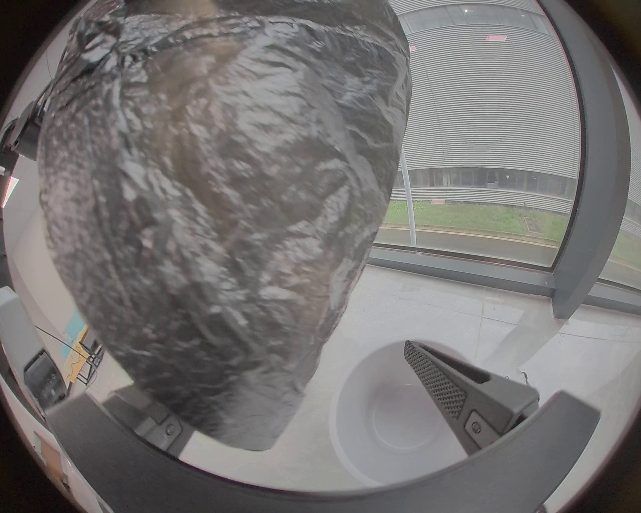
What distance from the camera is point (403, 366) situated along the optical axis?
0.857 feet

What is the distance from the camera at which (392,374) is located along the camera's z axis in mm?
268
